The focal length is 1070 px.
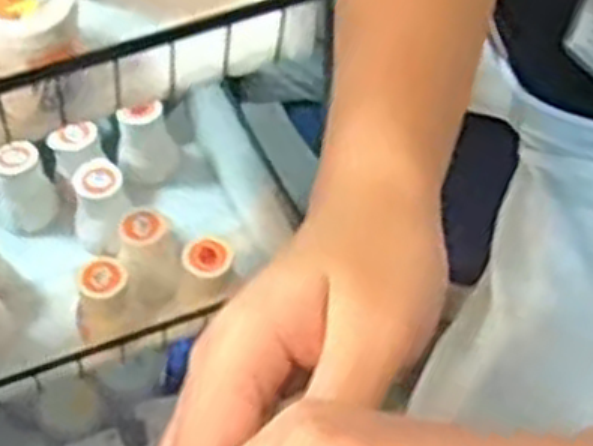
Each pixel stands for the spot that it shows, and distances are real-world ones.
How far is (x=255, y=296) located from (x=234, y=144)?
0.569m

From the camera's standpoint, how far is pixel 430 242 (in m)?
0.325

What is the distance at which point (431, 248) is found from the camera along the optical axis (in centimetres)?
32.4

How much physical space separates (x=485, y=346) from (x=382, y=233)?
12.93 inches

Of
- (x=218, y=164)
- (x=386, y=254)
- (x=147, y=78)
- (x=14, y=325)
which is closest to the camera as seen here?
(x=386, y=254)

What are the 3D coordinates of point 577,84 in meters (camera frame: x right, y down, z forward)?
(0.171, -0.084, 0.677)

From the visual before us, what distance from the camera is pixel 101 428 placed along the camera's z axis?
0.963 metres

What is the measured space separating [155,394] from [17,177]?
266 mm

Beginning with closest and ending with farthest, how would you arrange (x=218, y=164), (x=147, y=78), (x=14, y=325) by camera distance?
(x=147, y=78) < (x=14, y=325) < (x=218, y=164)

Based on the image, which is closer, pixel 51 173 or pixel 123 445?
pixel 51 173

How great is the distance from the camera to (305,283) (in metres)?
0.297

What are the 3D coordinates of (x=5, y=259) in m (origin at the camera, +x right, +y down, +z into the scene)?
(-0.232, 0.028, 0.837)

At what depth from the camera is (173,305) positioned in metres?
0.808

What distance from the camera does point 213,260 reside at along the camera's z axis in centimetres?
76.0

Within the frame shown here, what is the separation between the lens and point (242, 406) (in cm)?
27.8

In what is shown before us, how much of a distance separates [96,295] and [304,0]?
0.907ft

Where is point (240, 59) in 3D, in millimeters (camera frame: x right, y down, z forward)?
(-31, -91, 601)

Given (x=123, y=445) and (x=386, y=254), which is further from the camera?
(x=123, y=445)

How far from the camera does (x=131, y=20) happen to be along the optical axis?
63.5 cm

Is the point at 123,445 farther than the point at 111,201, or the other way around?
the point at 123,445

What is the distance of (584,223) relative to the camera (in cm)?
66.7

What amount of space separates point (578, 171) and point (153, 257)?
0.298 meters

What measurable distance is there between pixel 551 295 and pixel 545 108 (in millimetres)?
131
